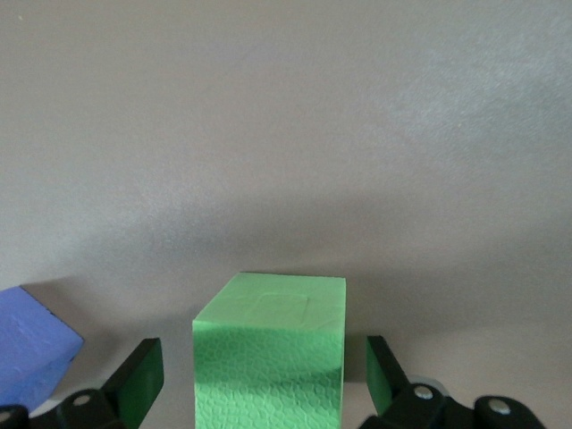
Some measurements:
<question>Should the TCP slide left or right to align with the purple-blue block at (38, 344)?</question>
<answer>left</answer>
<question>How far apart are the jaw tips and the green block at (269, 334), in inches?</question>
<answer>approximately 1.4 inches</answer>
<question>If I'm looking through this camera, how far away is the purple-blue block at (38, 344), in inches?</question>
<answer>approximately 8.0 inches</answer>
<question>Say whether I should move up or down, in my camera's view, to point at the purple-blue block at (38, 344).</question>
<answer>down</answer>
